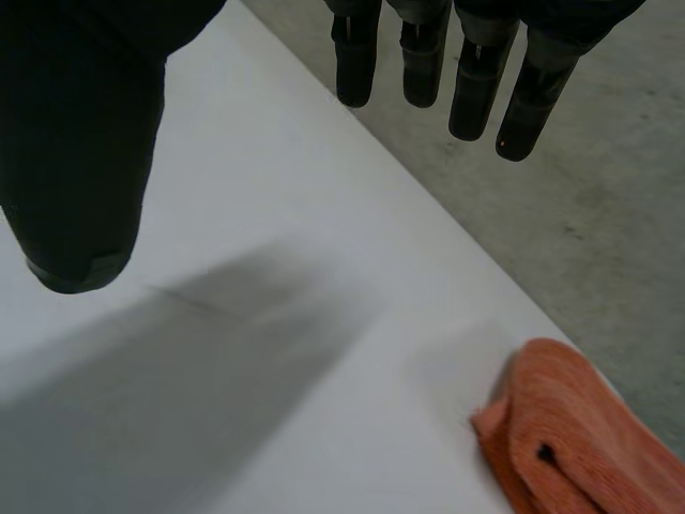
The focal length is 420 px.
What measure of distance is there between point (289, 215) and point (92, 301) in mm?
173

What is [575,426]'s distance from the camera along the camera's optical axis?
243 mm

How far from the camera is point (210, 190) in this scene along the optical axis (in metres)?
0.292

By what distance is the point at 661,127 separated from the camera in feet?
1.694

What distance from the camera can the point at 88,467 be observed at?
14.6cm

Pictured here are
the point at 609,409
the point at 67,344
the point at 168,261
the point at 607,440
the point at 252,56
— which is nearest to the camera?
the point at 67,344

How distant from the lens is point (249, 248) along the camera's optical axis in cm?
27.7

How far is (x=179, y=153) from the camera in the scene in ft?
0.974

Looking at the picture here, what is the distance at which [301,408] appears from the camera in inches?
8.59

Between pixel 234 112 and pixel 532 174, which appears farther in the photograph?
pixel 532 174

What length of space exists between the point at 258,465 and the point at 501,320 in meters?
0.375

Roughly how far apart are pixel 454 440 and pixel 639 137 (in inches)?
18.79

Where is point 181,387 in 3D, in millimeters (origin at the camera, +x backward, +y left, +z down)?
(-186, 70, 59)

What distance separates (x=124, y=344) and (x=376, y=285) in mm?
209

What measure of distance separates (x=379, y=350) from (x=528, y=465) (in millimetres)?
111

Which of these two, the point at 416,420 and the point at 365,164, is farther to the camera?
the point at 365,164

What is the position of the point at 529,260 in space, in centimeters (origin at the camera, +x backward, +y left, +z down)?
(-62.3, -28.2, 1.1)

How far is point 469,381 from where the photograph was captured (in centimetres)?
34.0

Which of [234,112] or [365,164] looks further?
[365,164]

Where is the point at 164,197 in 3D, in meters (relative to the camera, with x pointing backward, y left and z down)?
(-0.258, 0.107, -0.034)

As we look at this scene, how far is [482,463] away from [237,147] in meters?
0.303

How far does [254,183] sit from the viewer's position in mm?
334

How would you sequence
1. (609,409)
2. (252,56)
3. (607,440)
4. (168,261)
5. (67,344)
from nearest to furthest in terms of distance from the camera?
(67,344), (168,261), (607,440), (609,409), (252,56)
